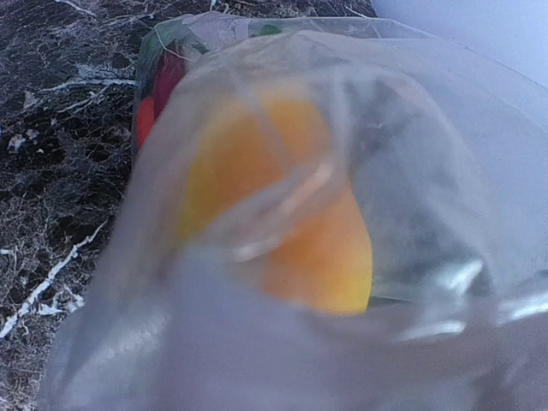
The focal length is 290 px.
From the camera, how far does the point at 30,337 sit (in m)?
0.161

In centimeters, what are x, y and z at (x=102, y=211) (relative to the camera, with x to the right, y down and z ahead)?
(-12.9, 0.4, 20.5)

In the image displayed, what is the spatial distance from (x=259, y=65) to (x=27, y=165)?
0.185 m

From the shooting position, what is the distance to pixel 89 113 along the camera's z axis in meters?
0.199

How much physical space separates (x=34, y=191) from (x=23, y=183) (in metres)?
0.011

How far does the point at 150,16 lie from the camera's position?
0.226m

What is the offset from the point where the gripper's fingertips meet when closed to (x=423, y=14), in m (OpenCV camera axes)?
(0.322, -0.451, 0.365)

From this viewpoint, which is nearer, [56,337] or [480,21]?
[56,337]

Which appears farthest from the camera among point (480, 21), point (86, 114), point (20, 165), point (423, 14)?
point (423, 14)

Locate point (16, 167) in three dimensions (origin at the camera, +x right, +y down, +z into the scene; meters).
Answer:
(-0.189, -0.030, 0.164)

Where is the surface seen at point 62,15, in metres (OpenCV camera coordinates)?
(-0.181, -0.168, 0.176)

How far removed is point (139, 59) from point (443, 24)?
0.570m

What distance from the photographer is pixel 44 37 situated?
0.557ft

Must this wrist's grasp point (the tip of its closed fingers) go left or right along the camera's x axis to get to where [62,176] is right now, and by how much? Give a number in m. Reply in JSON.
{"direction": "left", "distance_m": 0.159}

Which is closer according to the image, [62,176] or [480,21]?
[62,176]

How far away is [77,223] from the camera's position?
0.193 meters

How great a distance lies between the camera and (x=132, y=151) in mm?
221

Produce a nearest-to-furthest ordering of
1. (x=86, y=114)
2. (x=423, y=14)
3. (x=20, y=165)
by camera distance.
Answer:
(x=20, y=165), (x=86, y=114), (x=423, y=14)

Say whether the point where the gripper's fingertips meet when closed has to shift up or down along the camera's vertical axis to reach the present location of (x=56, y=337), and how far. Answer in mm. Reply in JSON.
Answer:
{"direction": "down", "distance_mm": 49}

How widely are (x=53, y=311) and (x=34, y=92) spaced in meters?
0.173

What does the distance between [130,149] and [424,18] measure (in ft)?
1.985

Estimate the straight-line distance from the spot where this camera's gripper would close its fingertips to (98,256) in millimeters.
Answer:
175

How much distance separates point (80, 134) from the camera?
0.195m

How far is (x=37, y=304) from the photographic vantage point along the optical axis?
0.168 metres

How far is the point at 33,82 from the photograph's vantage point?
0.169 m

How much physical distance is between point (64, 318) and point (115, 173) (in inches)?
4.86
